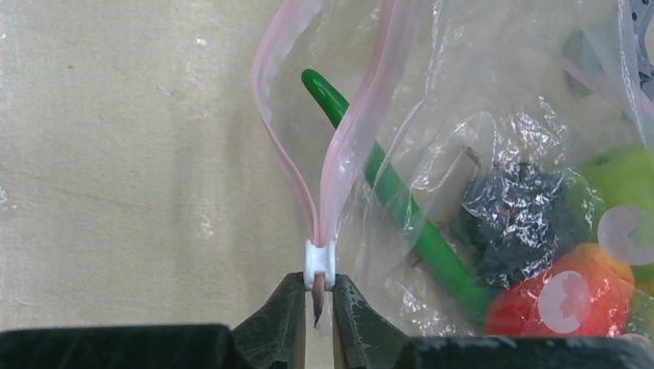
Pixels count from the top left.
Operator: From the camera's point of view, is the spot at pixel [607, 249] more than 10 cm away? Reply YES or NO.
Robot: YES.
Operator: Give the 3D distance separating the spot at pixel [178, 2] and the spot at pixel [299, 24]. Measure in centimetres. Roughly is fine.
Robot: 7 cm.
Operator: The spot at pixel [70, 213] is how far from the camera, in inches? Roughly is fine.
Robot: 8 in.
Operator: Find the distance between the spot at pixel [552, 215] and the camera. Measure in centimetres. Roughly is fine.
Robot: 24 cm.
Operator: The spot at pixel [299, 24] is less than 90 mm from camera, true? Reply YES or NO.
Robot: NO.
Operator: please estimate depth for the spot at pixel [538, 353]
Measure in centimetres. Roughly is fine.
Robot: 3 cm.
